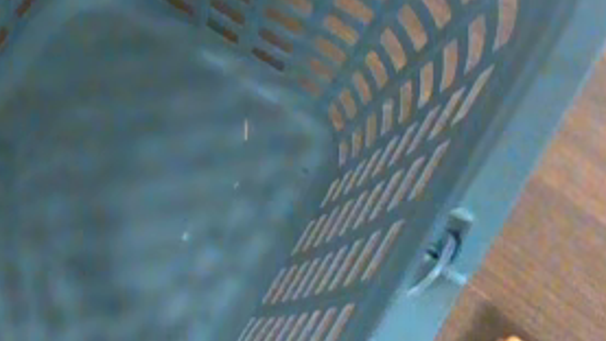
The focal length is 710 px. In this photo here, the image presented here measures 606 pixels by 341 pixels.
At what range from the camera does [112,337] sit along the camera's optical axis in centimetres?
44.2

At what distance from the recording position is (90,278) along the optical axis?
1.475 feet

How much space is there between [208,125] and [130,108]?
55 millimetres

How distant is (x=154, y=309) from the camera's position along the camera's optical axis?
0.45 m

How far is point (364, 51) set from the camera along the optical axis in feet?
1.35

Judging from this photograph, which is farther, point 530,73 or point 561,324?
point 561,324

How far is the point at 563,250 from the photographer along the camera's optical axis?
21.24 inches

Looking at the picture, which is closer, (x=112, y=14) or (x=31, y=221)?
(x=31, y=221)

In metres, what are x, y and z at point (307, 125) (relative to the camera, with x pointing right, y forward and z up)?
(0.001, 0.502, 0.030)

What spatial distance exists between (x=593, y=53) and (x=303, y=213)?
0.27m

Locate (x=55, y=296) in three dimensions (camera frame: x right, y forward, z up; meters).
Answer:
(-0.161, 0.443, -0.081)

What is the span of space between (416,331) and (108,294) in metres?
0.28

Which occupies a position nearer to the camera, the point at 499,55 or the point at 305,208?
the point at 499,55

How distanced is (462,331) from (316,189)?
0.15 m

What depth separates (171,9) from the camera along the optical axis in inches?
19.97

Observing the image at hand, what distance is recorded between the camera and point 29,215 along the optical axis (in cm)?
45.4

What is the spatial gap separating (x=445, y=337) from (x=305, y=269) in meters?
0.17

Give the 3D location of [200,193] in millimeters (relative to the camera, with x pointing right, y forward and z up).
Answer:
(-70, 477, -16)

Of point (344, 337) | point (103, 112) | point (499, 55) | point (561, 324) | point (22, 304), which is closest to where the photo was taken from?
point (344, 337)

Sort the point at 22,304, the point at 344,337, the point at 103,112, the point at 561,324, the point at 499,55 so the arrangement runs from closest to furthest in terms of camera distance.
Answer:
the point at 344,337 < the point at 499,55 < the point at 22,304 < the point at 103,112 < the point at 561,324

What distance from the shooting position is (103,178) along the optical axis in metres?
0.47

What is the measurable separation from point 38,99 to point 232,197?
149 mm

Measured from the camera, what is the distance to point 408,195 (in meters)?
0.27
